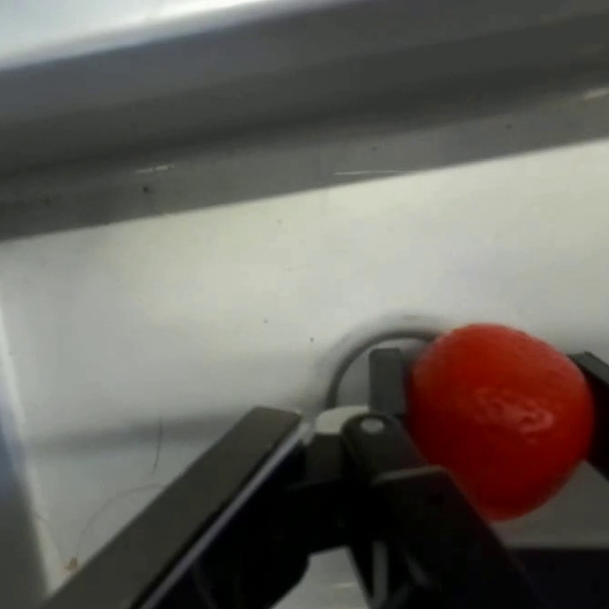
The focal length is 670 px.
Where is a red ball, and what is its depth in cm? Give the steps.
Pixel: (499, 394)
Edge pixels: (431, 344), (568, 477)
Size in the image = √((568 - 431)² + (477 - 344)²) = 191 px
Real size ≈ 4.0 cm
Depth = focal length · real size / size in the image = 670 · 4.0 / 191 = 14.0 cm
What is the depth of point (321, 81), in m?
0.136
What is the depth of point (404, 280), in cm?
16.7
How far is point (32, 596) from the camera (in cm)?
18.2
